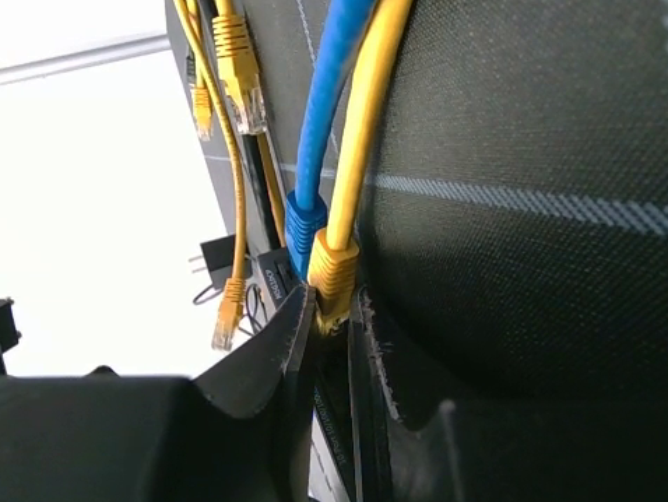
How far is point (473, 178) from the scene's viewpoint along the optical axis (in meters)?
0.08

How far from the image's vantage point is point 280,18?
6.07 inches

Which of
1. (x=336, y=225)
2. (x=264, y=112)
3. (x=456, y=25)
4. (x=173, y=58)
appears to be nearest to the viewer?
(x=456, y=25)

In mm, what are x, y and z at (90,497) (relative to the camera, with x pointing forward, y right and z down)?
(30, -13, 13)

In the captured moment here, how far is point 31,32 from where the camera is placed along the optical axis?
74.2cm

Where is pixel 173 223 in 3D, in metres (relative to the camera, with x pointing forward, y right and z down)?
(0.903, -0.263, -0.047)

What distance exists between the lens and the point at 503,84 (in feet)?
0.21

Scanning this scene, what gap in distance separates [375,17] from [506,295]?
47 mm

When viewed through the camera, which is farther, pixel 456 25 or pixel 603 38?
pixel 456 25

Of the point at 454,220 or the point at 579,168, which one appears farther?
the point at 454,220

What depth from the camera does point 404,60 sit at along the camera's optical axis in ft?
0.29

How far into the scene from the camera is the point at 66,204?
85.8 cm

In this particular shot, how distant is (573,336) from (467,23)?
1.64 inches

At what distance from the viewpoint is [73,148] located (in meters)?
0.85

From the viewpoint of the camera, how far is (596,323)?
6.3 centimetres

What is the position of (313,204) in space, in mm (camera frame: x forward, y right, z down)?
(144, -5, -12)

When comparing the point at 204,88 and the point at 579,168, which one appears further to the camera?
the point at 204,88

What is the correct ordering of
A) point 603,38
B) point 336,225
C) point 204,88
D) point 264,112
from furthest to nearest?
point 204,88 > point 264,112 > point 336,225 > point 603,38

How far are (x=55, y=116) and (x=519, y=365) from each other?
90.3cm

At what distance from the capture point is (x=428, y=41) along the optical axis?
0.259 feet

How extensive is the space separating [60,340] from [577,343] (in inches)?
37.69

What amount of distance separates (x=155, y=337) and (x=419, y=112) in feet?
2.99

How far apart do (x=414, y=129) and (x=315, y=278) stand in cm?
6.1
